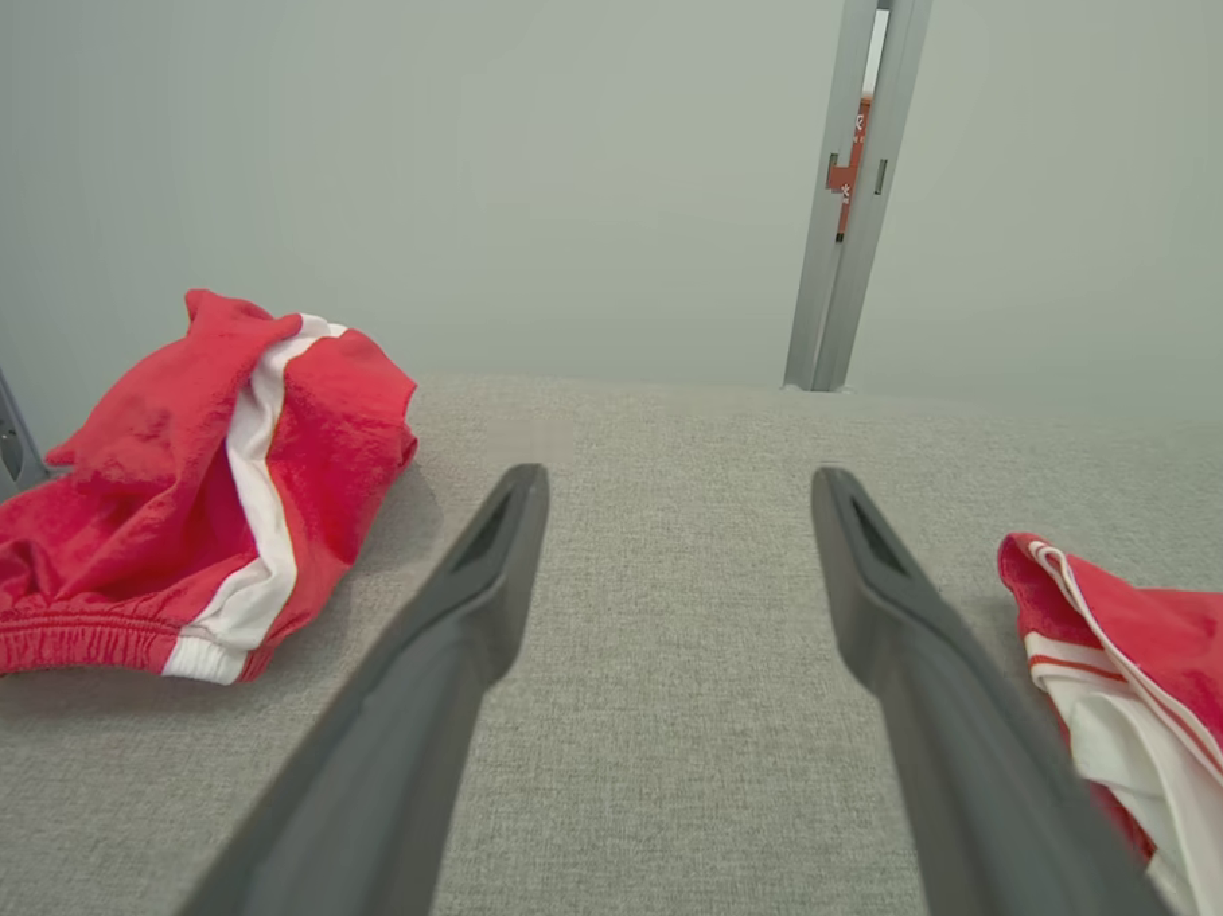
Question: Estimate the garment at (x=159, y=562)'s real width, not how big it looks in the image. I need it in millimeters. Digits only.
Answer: 162

